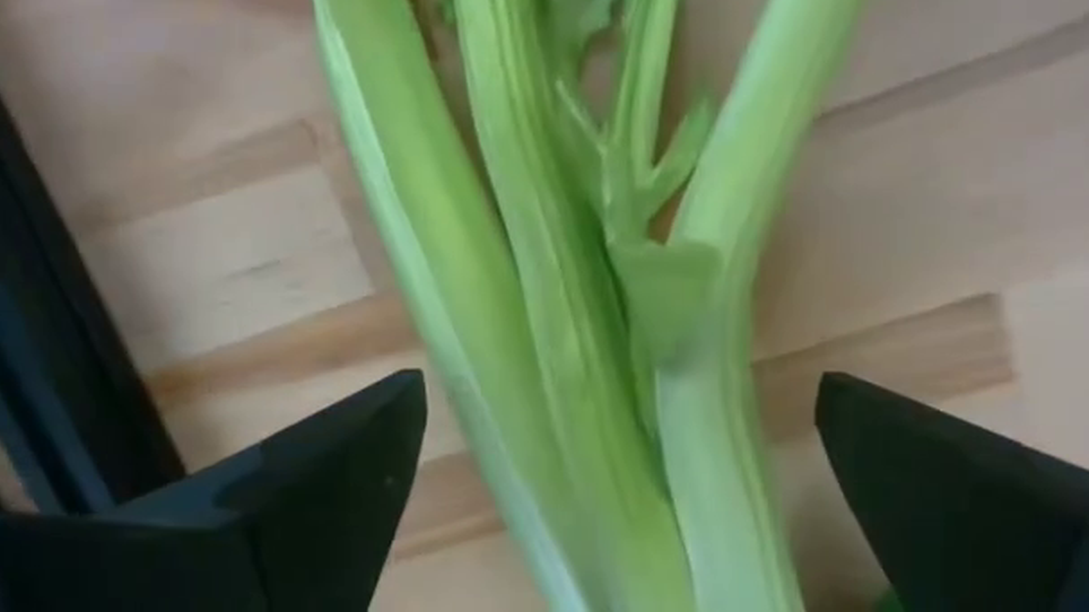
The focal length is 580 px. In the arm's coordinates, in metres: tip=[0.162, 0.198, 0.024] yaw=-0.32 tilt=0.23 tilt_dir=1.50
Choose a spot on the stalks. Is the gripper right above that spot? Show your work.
Stalks: pixel (585, 327)
Spot straight below the gripper: (625, 396)
Gap right in the picture: about -0.007 m
Gap up in the picture: about 0.015 m
Picture right, in the arm's axes = (cos(yaw), sin(yaw)) = (cos(-0.32), sin(-0.32)) = (0.949, -0.315)
Picture up, in the arm's axes = (-sin(yaw), cos(yaw)) = (0.315, 0.949)
Move = gap right * picture right + gap up * picture up = -0.007 * (0.949, -0.315) + 0.015 * (0.315, 0.949) = (-0.002, 0.016) m
Target = tip + move = (0.162, 0.198) + (-0.002, 0.016) = (0.160, 0.214) m
Distance to move = sqrt((-0.002)^2 + 0.016^2) = 0.016 m
Lined up (within 0.02 m)? 0.016 < 0.02, so yes
